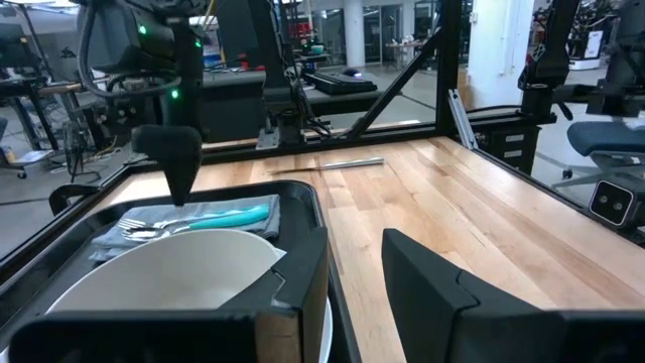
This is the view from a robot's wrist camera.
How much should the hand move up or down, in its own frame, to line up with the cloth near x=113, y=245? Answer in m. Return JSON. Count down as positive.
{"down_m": 0.165}

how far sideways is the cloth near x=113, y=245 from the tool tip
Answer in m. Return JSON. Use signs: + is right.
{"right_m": -0.291}

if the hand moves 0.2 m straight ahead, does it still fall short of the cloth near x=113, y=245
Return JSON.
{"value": true}

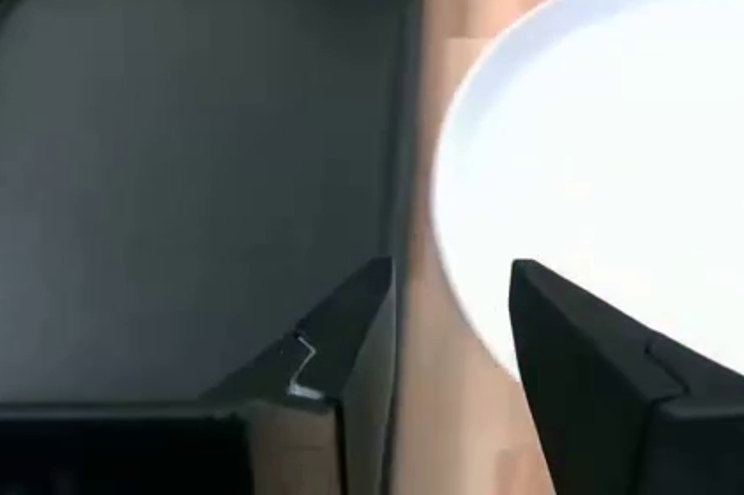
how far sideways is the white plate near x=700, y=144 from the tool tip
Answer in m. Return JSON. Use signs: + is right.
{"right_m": 0.151}

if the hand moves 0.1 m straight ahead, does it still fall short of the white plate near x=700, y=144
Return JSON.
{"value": true}

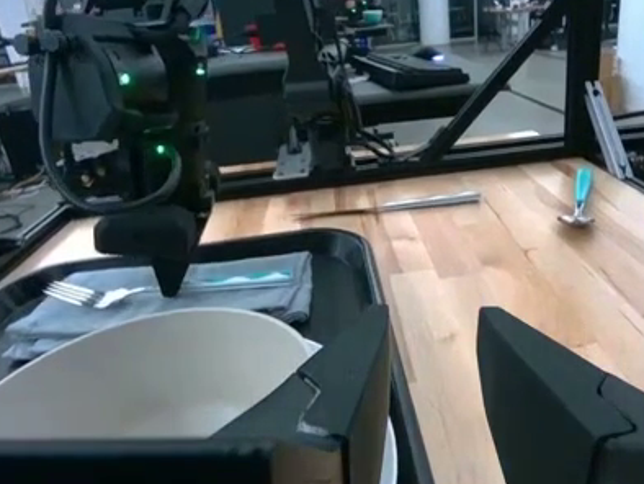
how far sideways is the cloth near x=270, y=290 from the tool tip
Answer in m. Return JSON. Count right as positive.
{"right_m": -0.113}

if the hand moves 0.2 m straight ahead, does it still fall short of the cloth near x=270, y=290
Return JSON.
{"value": true}

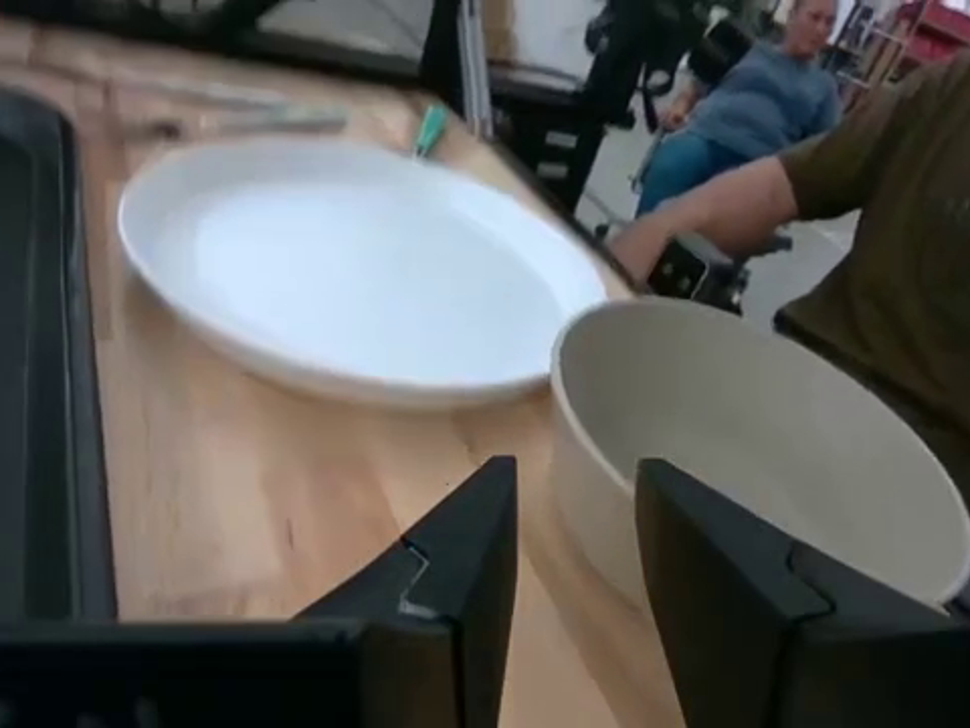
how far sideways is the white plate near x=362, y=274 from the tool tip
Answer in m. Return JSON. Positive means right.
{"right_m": -0.103}

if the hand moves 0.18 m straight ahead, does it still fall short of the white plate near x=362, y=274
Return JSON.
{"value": true}

